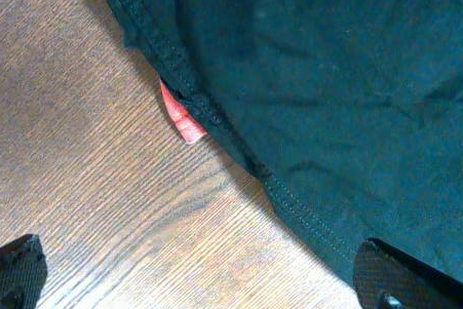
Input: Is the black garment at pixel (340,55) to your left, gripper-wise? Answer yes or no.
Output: No
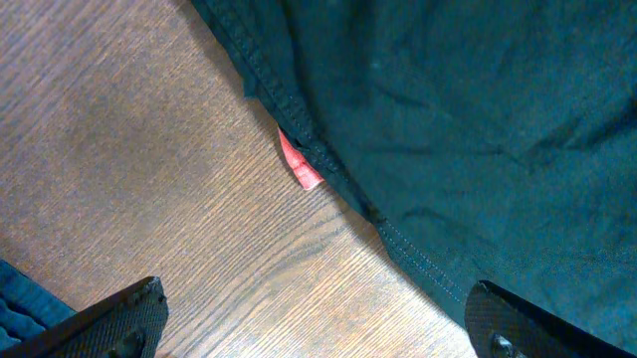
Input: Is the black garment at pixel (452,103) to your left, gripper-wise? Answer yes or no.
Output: No
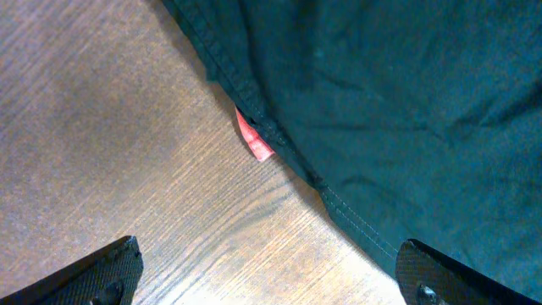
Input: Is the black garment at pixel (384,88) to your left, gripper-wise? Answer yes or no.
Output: No
